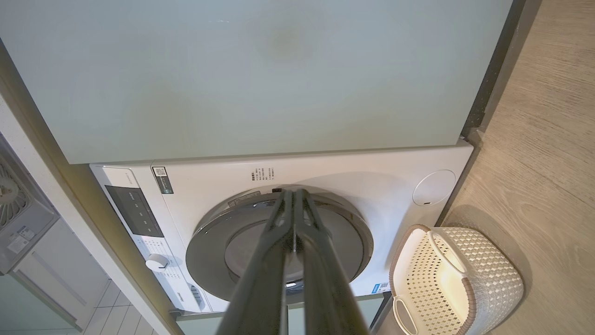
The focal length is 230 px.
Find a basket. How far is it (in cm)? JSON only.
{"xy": [461, 277], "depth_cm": 39.5}
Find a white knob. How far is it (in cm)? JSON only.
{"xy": [158, 262], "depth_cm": 56.5}
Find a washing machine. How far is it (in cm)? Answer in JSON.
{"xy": [193, 204], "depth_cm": 47.8}
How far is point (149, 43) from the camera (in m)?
0.316
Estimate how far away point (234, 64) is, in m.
0.347
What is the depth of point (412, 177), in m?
0.516
